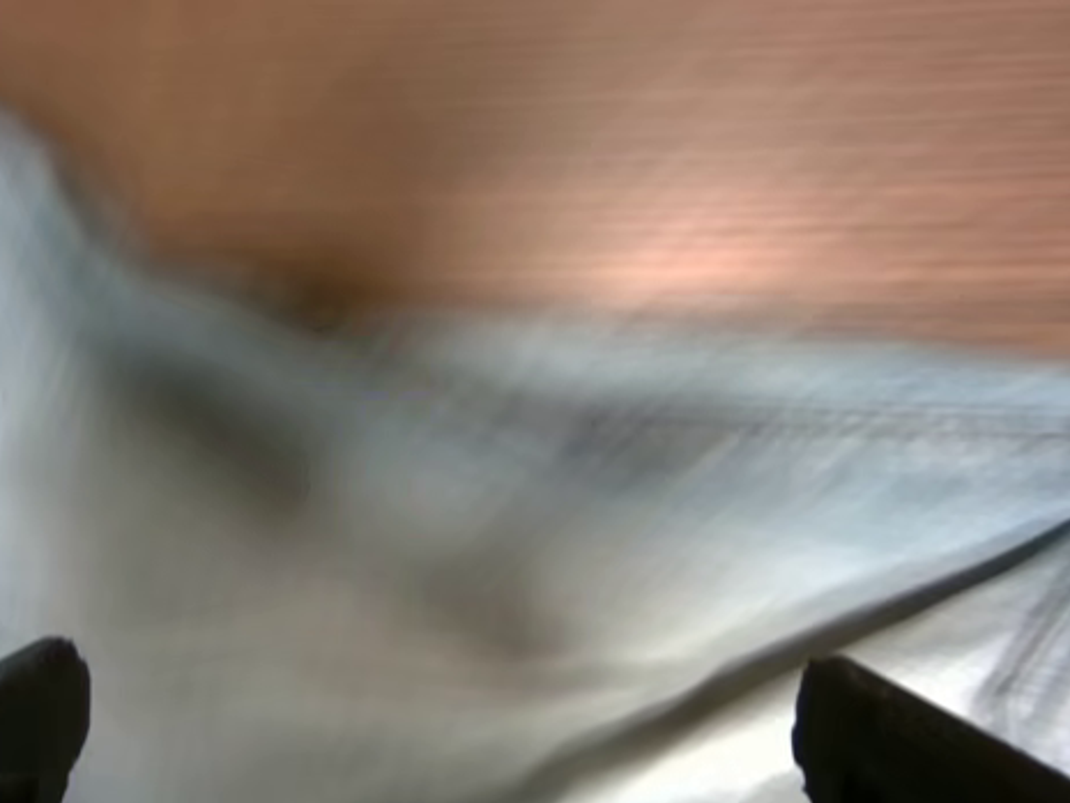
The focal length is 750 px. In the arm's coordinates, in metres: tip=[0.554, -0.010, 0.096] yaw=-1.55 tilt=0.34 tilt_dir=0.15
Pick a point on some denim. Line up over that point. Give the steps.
Denim: at (447, 560)
Going straight down, the gripper lands at: (460, 500)
Gap right in the image ≈ -0.003 m
Gap up in the image ≈ -0.016 m
Image right, in the arm's axes = (cos(yaw), sin(yaw)) = (cos(-1.55), sin(-1.55)) = (0.021, -1.000)
Image up, in the arm's axes = (-sin(yaw), cos(yaw)) = (1.000, 0.021)
Move = gap right × image right + gap up × image up = -0.003 × (0.021, -1.000) + (-0.016) × (1.000, 0.021) = (-0.016, 0.003) m
Goal = tip + move = (0.554, -0.010) + (-0.016, 0.003) = (0.538, -0.007) m
Length of the move = √((-0.016)² + 0.003²) = 0.016 m
Lined up before moving (within 0.02 m)? 0.016 < 0.02, so yes
